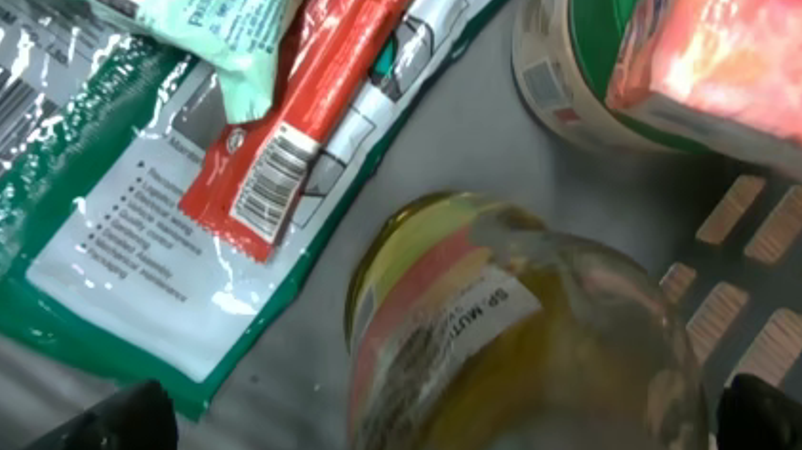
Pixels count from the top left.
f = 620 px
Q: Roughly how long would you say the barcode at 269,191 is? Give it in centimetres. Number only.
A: 3.1
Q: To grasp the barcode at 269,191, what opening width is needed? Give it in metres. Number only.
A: 0.015
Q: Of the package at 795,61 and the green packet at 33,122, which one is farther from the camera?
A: green packet
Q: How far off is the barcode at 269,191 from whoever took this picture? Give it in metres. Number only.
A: 0.178
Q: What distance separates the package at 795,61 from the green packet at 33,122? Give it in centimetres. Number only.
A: 19.1
